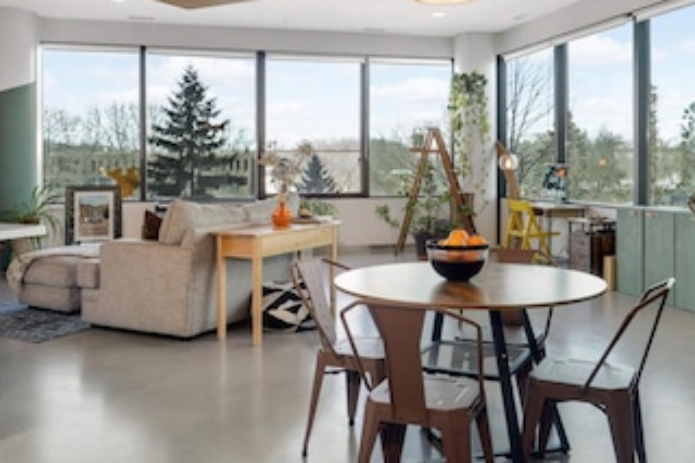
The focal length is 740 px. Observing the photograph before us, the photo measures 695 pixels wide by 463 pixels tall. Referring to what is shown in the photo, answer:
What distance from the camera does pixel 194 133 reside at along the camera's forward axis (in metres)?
9.13

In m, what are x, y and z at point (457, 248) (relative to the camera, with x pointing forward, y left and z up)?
(3.01, -0.45, -0.07)

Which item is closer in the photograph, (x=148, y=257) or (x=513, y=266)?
(x=513, y=266)

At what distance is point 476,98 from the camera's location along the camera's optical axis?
9.14 metres

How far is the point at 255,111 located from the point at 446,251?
21.9 ft

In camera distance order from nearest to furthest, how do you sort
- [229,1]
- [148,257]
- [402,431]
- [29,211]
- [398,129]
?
[402,431]
[148,257]
[229,1]
[29,211]
[398,129]

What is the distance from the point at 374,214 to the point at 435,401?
23.8 ft

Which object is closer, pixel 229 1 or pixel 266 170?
pixel 229 1

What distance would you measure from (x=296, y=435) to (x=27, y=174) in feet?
20.2

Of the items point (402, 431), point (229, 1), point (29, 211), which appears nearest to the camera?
point (402, 431)

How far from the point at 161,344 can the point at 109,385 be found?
2.96 feet

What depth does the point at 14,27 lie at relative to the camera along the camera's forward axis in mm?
7980

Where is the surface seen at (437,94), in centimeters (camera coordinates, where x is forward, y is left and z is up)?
(983, -122, 186)

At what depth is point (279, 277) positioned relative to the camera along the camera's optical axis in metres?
5.93

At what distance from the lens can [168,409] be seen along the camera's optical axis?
3724 millimetres

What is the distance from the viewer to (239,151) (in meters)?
9.31

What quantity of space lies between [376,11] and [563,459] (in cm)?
603

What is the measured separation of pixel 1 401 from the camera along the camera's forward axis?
388cm

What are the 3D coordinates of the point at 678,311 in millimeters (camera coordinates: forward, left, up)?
(5945, -2671, -638)

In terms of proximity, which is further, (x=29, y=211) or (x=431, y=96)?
(x=431, y=96)

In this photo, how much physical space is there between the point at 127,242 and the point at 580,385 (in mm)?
3645

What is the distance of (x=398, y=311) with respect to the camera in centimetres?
232

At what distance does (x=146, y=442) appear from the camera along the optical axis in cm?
331
